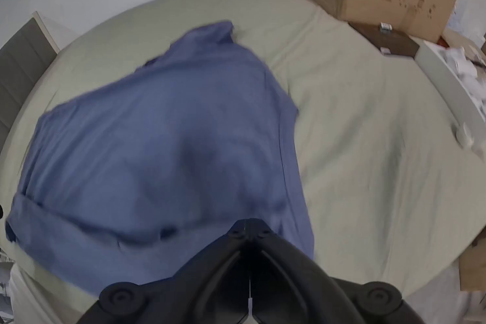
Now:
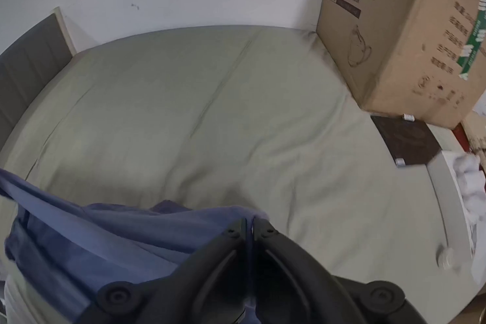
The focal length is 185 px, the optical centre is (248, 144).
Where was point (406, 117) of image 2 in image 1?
[383, 26]
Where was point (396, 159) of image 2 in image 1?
[380, 48]
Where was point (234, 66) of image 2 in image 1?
[215, 7]
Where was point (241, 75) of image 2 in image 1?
[222, 10]
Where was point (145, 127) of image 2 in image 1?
[141, 60]
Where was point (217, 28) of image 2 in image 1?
out of view
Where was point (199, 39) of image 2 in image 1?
out of view
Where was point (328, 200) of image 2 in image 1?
[322, 72]
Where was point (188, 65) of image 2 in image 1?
[172, 15]
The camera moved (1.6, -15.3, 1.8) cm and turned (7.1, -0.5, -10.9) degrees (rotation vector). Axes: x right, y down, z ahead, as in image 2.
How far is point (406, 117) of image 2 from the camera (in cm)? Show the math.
Same point in image 1: (383, 26)
Lens distortion: too large to triangulate
Depth ~ 41.0 cm
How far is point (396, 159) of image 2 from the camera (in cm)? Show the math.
Same point in image 1: (380, 48)
Lens distortion: too large to triangulate
Depth ~ 32.8 cm
